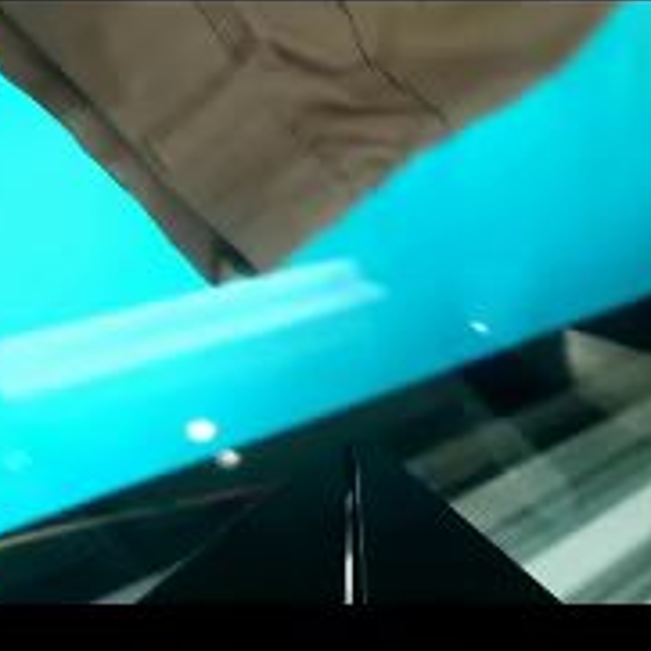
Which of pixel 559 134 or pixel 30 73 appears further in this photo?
pixel 559 134

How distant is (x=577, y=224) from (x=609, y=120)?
0.172ft

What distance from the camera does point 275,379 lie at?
328 mm

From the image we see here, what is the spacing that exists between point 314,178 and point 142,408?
0.100 meters

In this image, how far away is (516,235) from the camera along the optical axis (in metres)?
0.402

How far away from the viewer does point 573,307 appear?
0.451 metres

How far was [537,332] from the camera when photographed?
17.18 inches

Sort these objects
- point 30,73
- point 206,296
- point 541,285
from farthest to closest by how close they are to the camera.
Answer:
point 541,285
point 206,296
point 30,73

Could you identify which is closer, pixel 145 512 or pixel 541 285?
pixel 145 512

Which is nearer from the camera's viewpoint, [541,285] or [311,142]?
[311,142]

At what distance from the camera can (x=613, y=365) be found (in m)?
0.491

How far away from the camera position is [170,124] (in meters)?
0.229

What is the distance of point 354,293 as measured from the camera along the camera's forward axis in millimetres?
343

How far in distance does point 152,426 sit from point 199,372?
2.5 cm

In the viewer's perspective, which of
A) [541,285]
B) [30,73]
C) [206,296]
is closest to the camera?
[30,73]

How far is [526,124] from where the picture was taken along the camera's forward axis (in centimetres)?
38.1

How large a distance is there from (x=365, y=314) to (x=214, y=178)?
0.126m

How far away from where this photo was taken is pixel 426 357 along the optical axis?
38.4cm

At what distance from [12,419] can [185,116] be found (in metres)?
0.108

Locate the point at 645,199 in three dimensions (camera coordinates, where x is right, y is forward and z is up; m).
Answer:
(0.173, 0.467, 0.068)

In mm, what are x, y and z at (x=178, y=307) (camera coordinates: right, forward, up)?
(-49, 288, 6)

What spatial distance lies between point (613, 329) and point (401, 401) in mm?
166

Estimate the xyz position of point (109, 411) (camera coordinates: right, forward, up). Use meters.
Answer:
(-0.071, 0.284, -0.028)
